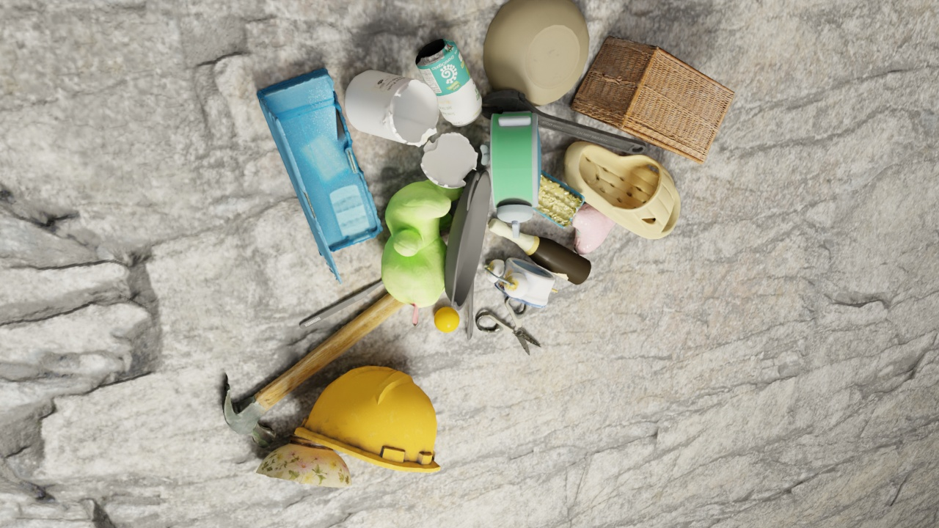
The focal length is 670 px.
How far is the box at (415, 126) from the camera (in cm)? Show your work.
Opposite edges: (351, 80), (476, 167)
Physical size across the view ≈ 18.2 cm
Apparent size = sqrt((476 - 351)^2 + (167 - 80)^2) = 152 px
Depth = focal length * physical size / apparent size = 670 * 18.2 / 152 = 80.2 cm
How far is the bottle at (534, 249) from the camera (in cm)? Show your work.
Opposite edges: (489, 221), (588, 275)
Physical size across the view ≈ 17.5 cm
Apparent size = sqrt((588 - 489)^2 + (275 - 221)^2) = 113 px
Depth = focal length * physical size / apparent size = 670 * 17.5 / 113 = 103.8 cm
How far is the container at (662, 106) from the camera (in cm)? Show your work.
Opposite edges: (589, 67), (721, 124)
Physical size across the view ≈ 20.5 cm
Apparent size = sqrt((721 - 589)^2 + (124 - 67)^2) = 144 px
Depth = focal length * physical size / apparent size = 670 * 20.5 / 144 = 95.4 cm
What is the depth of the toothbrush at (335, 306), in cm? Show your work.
Opposite edges: (299, 327), (383, 282)
Physical size across the view ≈ 13.6 cm
Apparent size = sqrt((383 - 299)^2 + (327 - 282)^2) = 95 px
Depth = focal length * physical size / apparent size = 670 * 13.6 / 95 = 95.9 cm
